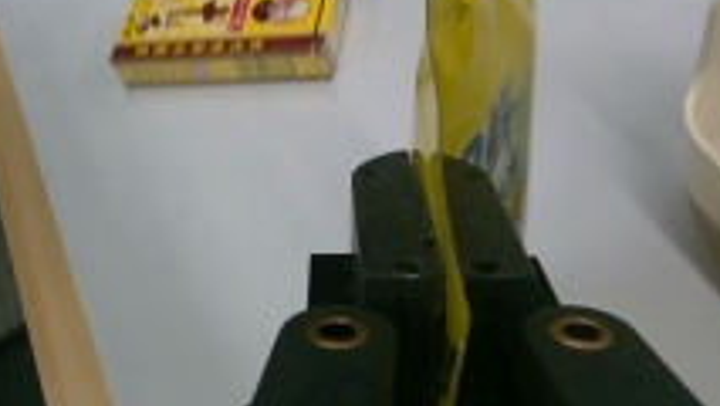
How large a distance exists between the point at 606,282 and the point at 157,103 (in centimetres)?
24.5

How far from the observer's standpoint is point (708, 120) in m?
0.272

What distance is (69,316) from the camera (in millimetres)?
348

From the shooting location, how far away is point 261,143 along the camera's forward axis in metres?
0.359

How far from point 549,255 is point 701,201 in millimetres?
60

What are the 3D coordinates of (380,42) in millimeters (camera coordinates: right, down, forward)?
(10, -83, 375)

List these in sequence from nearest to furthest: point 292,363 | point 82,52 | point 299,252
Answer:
point 292,363
point 299,252
point 82,52

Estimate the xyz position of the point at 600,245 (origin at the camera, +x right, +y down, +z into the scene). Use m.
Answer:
(0.095, 0.016, 0.292)

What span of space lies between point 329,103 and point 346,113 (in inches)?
0.47

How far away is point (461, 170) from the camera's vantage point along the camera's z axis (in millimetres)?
113

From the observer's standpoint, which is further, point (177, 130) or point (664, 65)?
point (177, 130)

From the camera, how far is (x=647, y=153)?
1.007ft

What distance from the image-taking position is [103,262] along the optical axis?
1.131 feet

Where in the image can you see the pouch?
[481,18]

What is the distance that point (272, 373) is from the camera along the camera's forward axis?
66 millimetres

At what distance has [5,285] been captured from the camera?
1174mm

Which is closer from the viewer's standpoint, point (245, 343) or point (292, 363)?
point (292, 363)

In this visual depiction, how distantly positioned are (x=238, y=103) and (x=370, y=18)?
0.083 m
